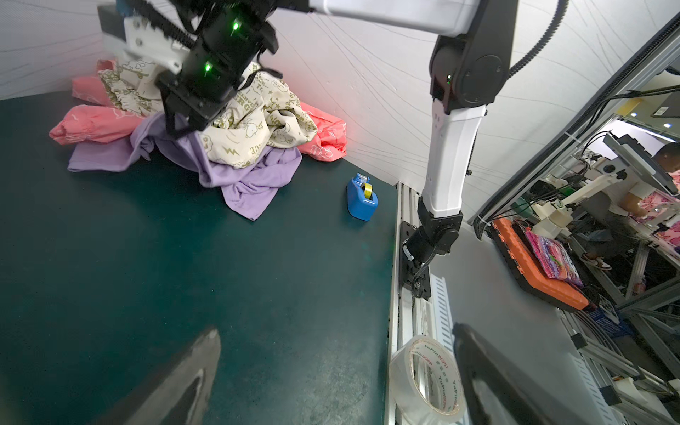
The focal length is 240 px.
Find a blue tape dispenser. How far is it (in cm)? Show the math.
Pixel: (362, 199)
Edges: (347, 197), (377, 196)
Apparent size = sqrt((377 - 347)^2 + (197 - 196)^2) = 30 px
Real size: about 7.3 cm
Depth = focal length * real size / apparent size = 240 * 7.3 / 30 = 58.4 cm
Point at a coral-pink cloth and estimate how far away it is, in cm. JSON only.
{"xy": [102, 124], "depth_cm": 37.2}
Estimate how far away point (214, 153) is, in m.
0.410
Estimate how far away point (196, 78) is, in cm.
26.2
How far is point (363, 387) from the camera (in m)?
0.326
